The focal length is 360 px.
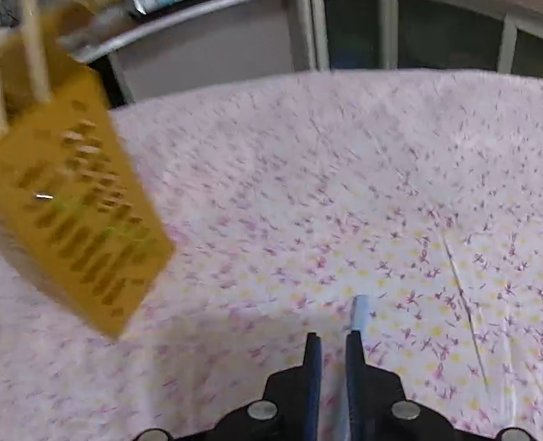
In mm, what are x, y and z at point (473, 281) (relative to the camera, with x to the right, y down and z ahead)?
(107, 32, 167)

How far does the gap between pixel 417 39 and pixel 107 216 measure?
1271 millimetres

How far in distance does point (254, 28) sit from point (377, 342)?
1.125 metres

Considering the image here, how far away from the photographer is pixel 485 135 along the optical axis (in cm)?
25.1

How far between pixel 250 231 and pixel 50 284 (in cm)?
12.8

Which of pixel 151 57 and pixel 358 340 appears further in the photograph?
pixel 151 57

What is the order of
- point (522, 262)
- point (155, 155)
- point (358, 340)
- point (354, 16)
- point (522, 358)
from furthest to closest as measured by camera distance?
point (354, 16) > point (155, 155) > point (522, 262) > point (522, 358) > point (358, 340)

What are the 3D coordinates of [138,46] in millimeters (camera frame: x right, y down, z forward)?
(-397, -497, 888)

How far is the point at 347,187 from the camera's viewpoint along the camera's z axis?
237 millimetres

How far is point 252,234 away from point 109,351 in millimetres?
116

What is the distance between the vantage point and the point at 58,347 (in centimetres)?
19.5

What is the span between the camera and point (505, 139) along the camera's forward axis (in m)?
0.244

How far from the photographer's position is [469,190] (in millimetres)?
213

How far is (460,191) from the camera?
0.214m

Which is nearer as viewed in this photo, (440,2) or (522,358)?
(522,358)

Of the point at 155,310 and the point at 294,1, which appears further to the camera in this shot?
the point at 294,1

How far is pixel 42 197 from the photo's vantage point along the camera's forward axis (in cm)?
13.8

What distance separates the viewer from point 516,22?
66.3 cm

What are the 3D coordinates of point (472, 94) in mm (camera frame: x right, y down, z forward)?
(193, -130, 297)

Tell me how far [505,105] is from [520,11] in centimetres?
68.1

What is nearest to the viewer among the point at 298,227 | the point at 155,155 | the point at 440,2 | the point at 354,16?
the point at 298,227

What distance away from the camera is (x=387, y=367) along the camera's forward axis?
149 millimetres

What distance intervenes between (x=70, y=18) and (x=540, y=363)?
0.975 feet
